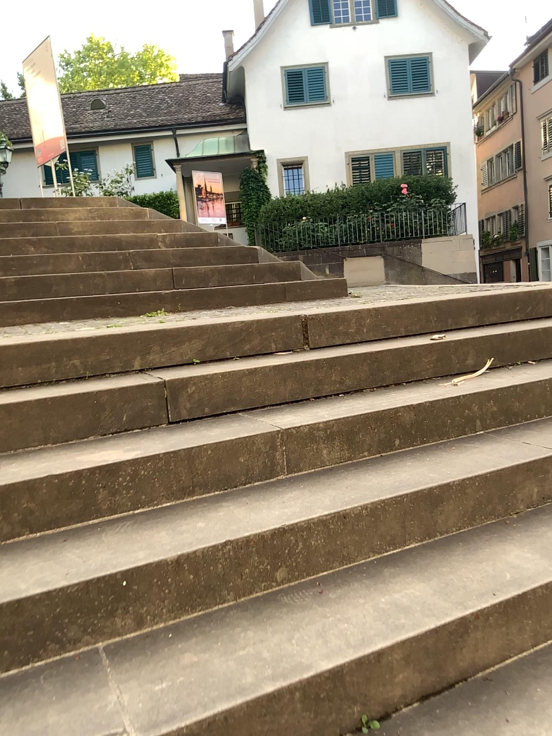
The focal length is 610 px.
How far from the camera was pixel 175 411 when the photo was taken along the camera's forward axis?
6.58 feet

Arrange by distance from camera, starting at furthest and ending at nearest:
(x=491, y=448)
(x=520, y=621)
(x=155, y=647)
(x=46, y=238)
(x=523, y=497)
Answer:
(x=46, y=238), (x=491, y=448), (x=523, y=497), (x=520, y=621), (x=155, y=647)

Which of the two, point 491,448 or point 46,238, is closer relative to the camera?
point 491,448

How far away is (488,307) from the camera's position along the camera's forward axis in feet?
9.48

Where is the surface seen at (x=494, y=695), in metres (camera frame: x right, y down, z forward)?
(0.44, 0.67, 1.23)

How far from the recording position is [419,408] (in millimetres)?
2057

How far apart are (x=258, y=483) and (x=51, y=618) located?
69 centimetres

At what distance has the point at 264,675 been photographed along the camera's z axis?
1104mm

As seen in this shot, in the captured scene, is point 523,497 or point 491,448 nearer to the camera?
point 523,497

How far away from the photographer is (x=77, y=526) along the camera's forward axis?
1.53 m

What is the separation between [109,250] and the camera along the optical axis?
14.6 ft

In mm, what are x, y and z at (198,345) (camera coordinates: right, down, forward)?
(-291, -57, 2330)

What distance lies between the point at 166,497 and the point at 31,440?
1.52 ft

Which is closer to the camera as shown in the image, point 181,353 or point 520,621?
point 520,621

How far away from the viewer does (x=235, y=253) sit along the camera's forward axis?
4.73 metres

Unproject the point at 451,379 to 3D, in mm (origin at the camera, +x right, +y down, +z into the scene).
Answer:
(672, 74, 2328)

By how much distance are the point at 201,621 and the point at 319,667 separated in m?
0.32

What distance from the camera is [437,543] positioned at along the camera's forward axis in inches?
63.7

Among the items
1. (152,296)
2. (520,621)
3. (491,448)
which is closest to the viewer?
(520,621)

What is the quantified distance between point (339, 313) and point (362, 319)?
103mm

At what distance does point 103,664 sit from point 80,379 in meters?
1.10

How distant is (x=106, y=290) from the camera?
12.5ft

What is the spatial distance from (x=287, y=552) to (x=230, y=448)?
39cm
